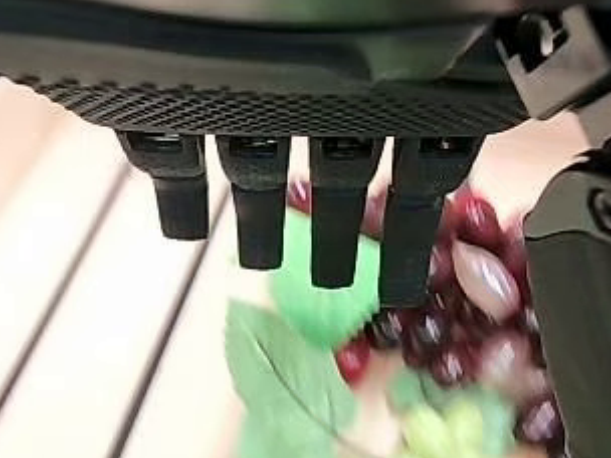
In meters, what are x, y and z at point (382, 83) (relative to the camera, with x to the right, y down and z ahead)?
(0.009, -0.017, 0.075)

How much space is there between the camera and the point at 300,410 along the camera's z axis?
0.250 meters

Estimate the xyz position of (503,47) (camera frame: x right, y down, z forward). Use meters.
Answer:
(0.020, -0.018, 0.067)

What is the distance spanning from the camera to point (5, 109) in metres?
0.359

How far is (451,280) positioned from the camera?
0.259 m

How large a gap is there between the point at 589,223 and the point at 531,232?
0.035 ft

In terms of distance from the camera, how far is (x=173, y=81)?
7.0 centimetres

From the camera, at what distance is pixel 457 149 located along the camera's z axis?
11.7cm

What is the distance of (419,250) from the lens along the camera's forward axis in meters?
0.155

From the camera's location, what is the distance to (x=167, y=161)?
132 millimetres

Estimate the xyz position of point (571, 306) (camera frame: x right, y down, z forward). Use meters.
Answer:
(0.033, 0.010, 0.076)

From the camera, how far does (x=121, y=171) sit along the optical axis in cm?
37.9

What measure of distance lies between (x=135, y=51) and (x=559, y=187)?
0.048 metres

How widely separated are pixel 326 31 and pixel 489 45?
0.065ft

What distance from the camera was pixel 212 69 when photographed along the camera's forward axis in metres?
0.066
